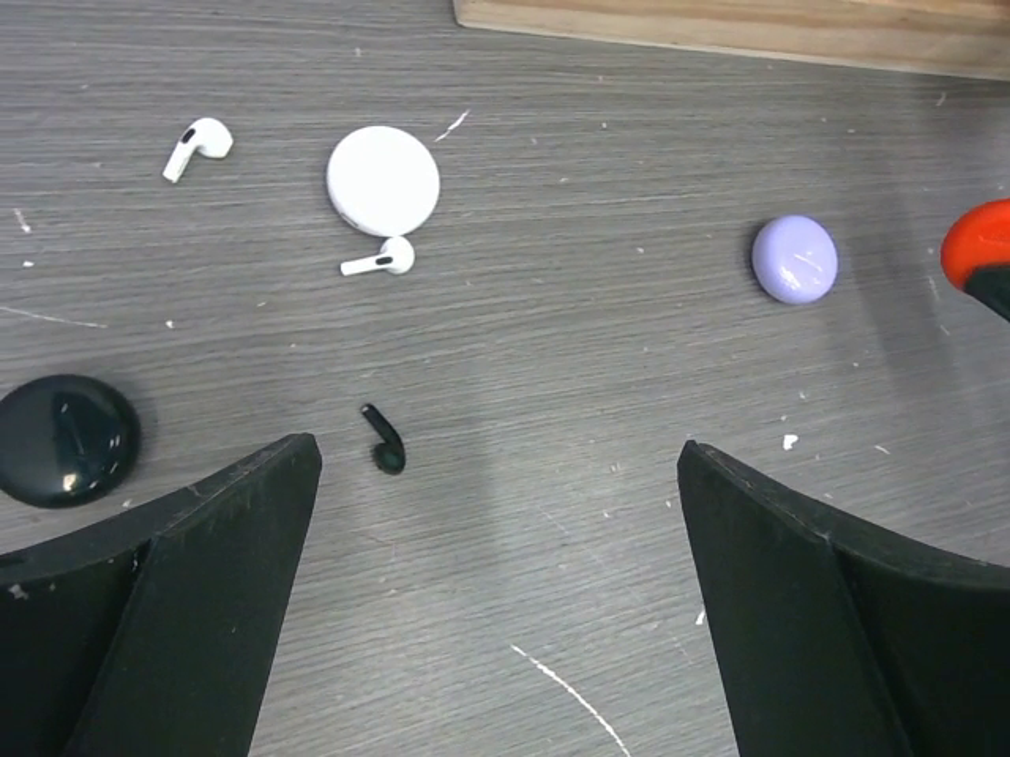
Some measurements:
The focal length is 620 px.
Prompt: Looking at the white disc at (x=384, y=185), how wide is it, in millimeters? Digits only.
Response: 48

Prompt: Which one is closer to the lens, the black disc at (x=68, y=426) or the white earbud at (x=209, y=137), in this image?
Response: black disc

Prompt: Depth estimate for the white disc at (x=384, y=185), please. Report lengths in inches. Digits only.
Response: 11

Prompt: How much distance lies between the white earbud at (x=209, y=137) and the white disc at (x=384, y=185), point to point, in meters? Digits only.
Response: 0.07

